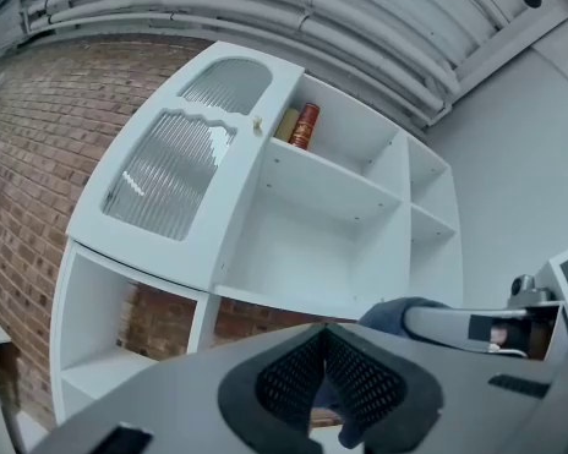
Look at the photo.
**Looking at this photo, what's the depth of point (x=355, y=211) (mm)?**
The depth is 564 mm.

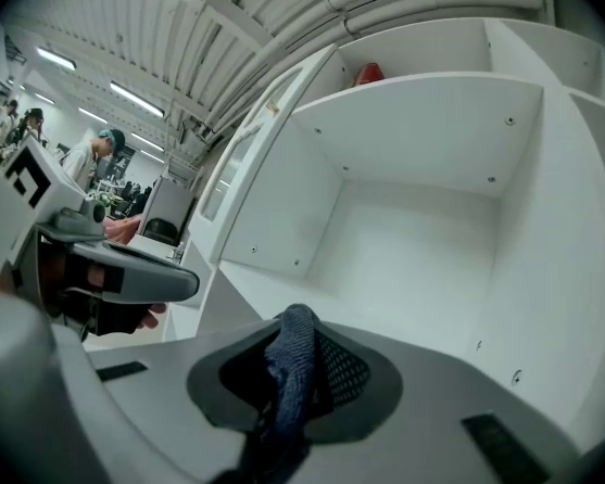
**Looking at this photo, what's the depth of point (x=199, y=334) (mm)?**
The depth is 262 mm.

